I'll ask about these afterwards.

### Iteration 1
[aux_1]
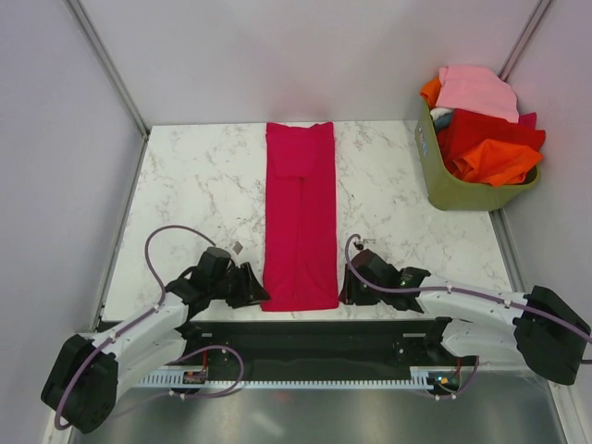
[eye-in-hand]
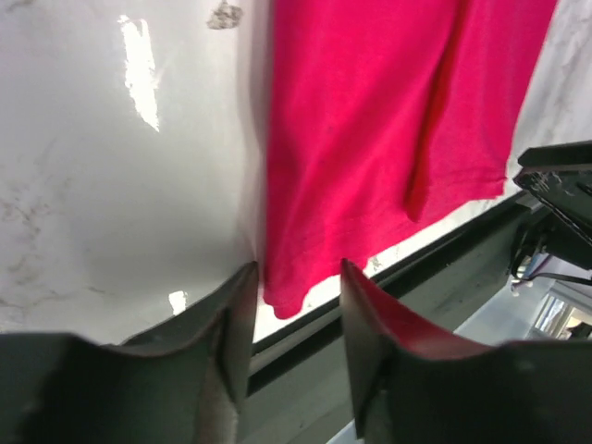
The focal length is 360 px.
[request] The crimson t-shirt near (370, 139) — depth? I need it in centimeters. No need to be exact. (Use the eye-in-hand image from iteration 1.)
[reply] approximately 15 cm

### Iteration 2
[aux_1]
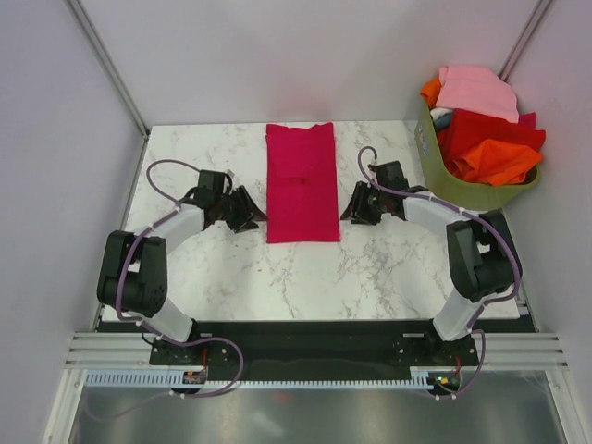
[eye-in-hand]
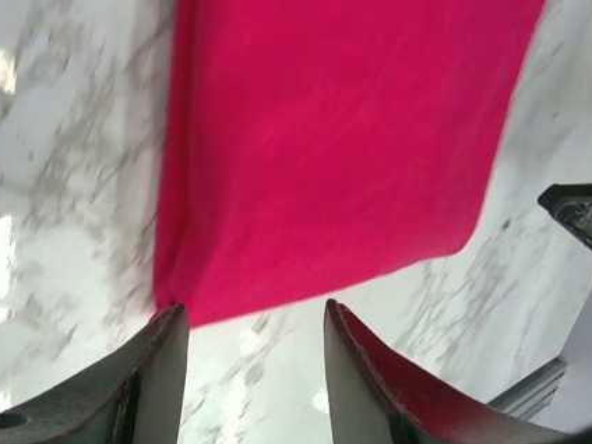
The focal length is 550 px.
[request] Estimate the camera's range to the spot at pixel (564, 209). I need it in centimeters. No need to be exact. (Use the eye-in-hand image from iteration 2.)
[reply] approximately 30 cm
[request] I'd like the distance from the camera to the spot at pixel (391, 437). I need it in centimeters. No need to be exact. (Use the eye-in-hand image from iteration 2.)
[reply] approximately 7 cm
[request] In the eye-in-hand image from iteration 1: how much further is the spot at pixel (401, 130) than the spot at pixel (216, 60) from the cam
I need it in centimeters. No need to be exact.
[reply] approximately 7 cm
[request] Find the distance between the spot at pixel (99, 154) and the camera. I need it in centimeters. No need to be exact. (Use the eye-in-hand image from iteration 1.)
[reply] approximately 10 cm
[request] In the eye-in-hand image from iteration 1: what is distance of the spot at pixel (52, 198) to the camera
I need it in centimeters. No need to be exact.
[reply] approximately 9 cm
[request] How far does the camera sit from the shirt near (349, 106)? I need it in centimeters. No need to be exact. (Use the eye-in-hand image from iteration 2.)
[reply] approximately 22 cm
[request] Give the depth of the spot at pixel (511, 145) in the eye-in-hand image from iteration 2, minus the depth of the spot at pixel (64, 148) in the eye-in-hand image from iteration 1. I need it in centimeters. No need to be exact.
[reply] 28 cm
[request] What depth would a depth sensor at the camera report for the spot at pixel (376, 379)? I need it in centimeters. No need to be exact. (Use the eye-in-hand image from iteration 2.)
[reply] approximately 9 cm
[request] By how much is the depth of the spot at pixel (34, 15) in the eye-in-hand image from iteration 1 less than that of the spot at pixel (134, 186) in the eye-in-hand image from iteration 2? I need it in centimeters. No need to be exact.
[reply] 10 cm
